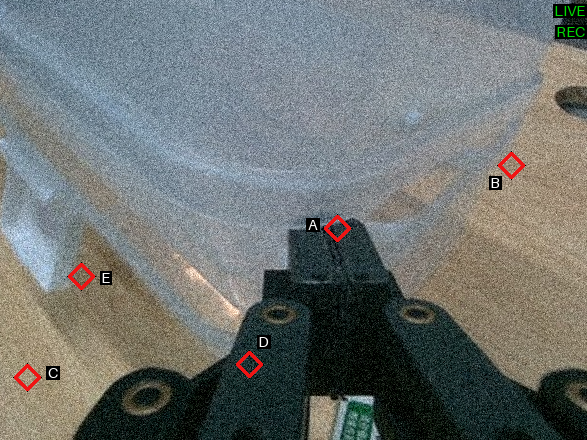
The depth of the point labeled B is 316 millimetres.
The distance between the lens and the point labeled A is 119 millimetres.
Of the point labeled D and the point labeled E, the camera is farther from the point labeled E.
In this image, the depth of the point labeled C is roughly 229 millimetres.
